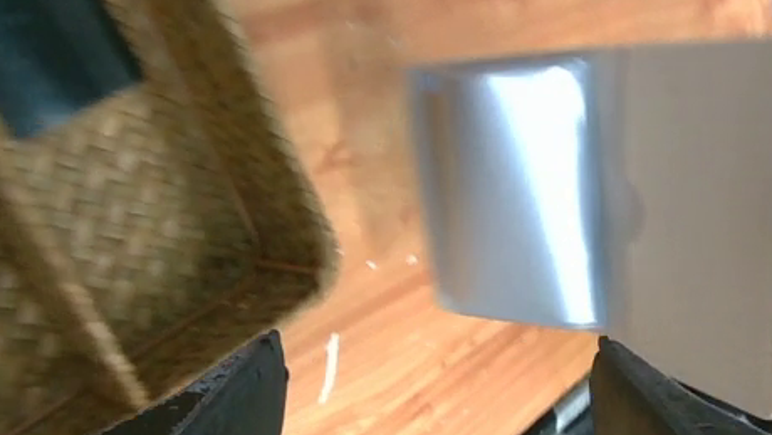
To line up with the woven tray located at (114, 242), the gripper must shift left.
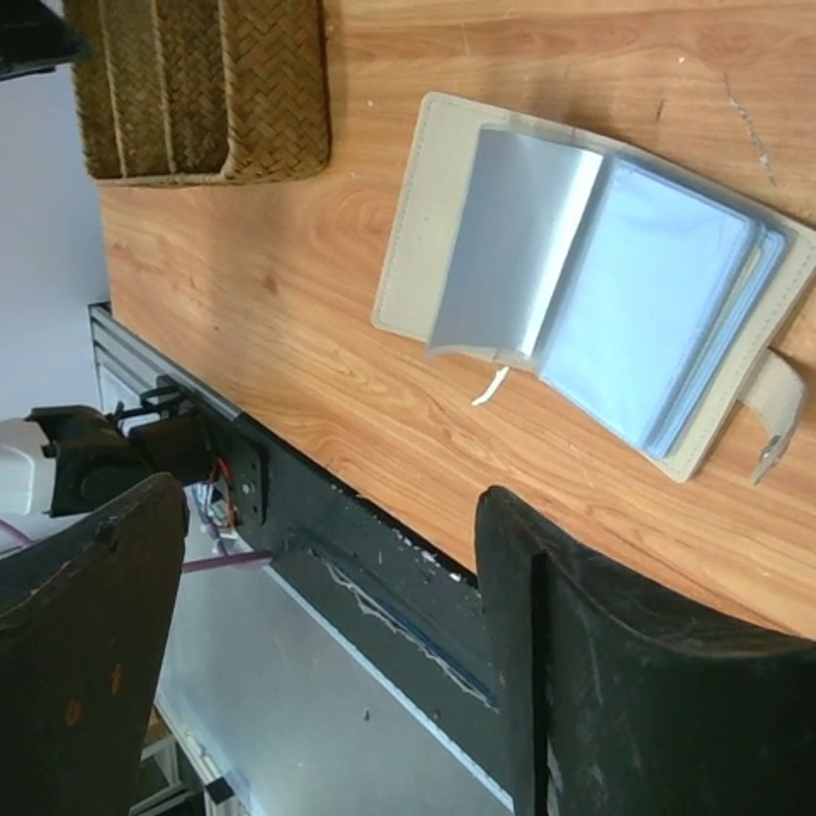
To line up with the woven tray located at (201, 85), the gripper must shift left.
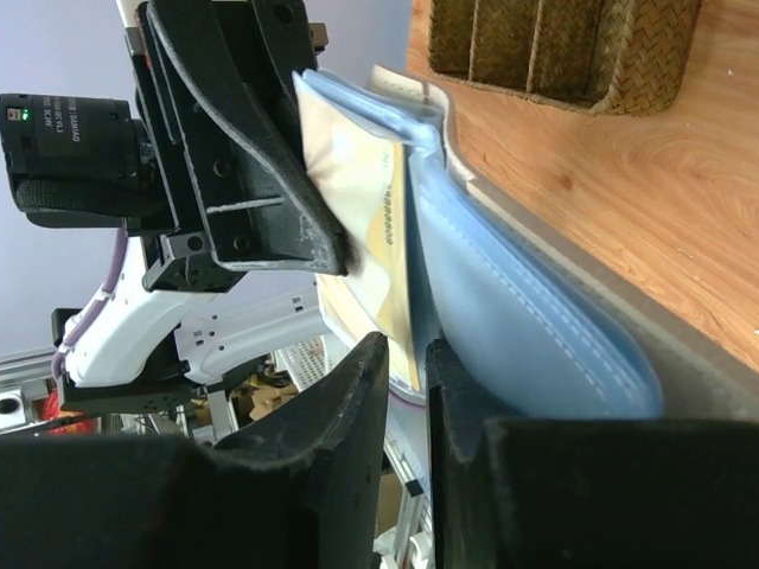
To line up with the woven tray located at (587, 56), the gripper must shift right.
